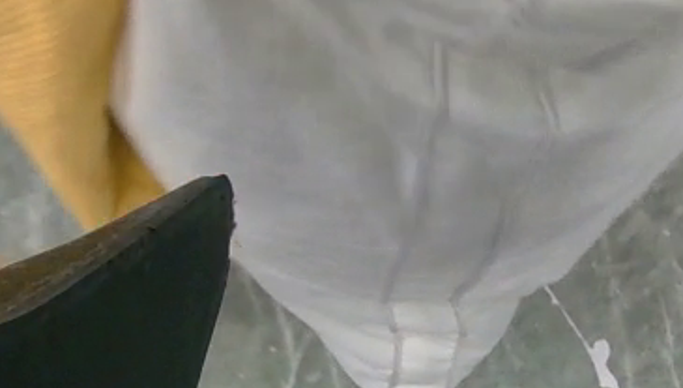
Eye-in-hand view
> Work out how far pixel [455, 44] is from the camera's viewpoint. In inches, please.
Pixel [455, 44] sits about 6.0in away.
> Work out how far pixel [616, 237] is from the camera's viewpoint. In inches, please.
Pixel [616, 237] sits about 19.6in away.
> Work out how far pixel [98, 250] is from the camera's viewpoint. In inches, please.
Pixel [98, 250] sits about 4.6in away.
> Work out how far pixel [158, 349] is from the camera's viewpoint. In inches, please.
Pixel [158, 349] sits about 5.0in away.
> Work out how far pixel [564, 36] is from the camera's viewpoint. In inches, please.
Pixel [564, 36] sits about 5.6in away.
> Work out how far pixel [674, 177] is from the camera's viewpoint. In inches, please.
Pixel [674, 177] sits about 19.6in away.
